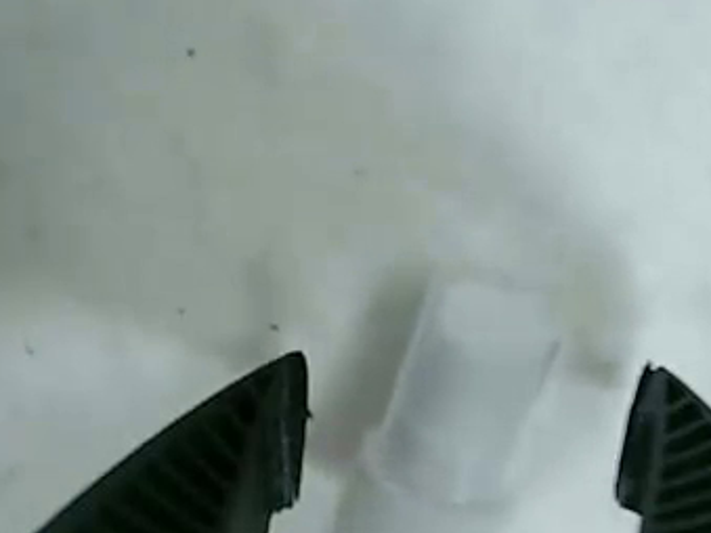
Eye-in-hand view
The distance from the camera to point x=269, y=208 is 5in.
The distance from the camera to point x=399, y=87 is 4in.
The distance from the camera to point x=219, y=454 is 4in.
